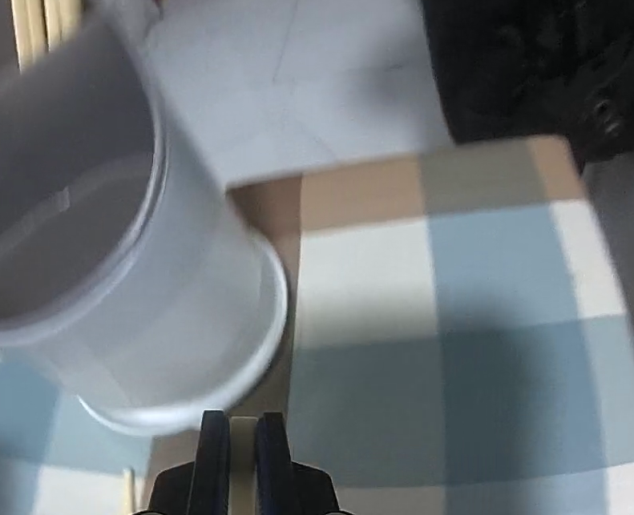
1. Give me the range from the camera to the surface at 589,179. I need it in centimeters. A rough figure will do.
Somewhere near 47 cm.
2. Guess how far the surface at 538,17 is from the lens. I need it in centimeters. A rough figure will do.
Around 25 cm.
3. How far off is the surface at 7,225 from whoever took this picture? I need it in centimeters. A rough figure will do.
It's roughly 16 cm from the lens.
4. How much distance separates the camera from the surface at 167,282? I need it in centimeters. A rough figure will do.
I'd estimate 15 cm.
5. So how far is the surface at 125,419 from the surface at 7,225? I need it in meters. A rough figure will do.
0.09 m
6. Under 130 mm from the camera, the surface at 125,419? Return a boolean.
False
